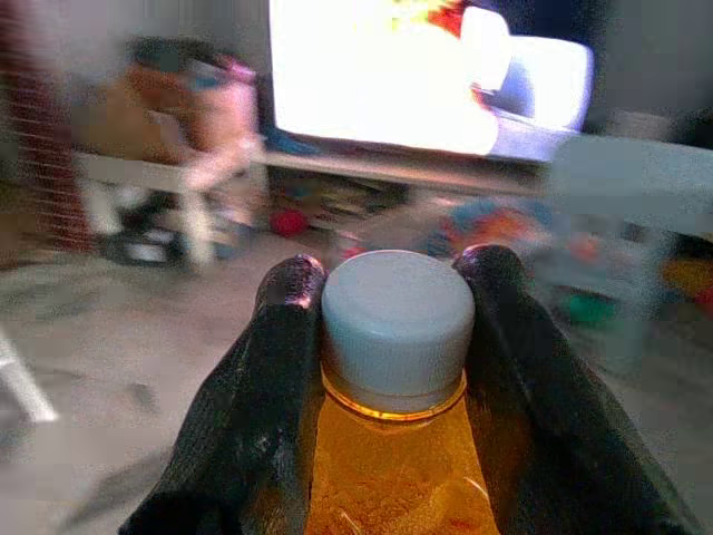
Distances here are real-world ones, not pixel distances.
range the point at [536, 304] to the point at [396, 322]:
2.4 centimeters
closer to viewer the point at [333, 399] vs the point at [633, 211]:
the point at [333, 399]
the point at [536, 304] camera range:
7.5 centimeters
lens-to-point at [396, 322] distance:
7.2 centimeters
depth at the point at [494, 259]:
9.0 centimeters
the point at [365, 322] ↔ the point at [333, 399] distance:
1.8 centimeters
